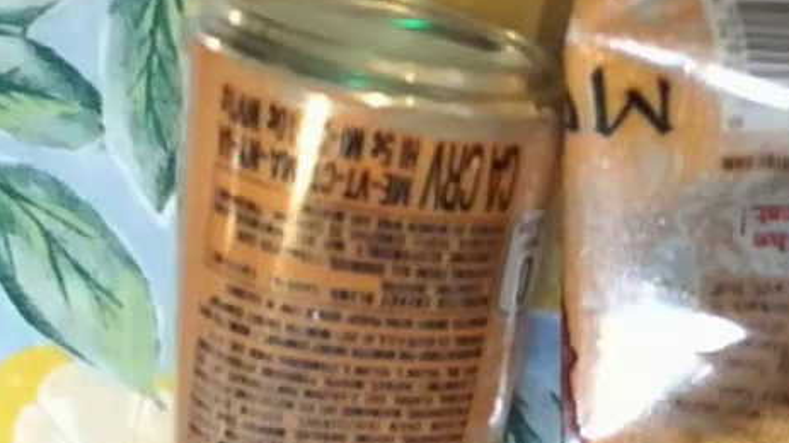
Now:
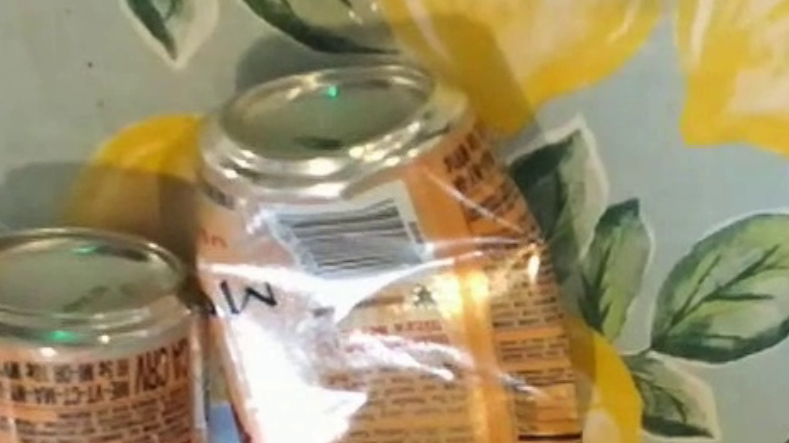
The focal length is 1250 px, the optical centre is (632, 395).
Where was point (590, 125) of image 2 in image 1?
out of view
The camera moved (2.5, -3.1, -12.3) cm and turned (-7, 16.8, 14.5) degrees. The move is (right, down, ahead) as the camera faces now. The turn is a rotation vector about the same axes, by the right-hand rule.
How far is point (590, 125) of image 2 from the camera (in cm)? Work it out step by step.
In image 1: out of view, so can't triangulate
Depth by eye ≈ 30.0 cm
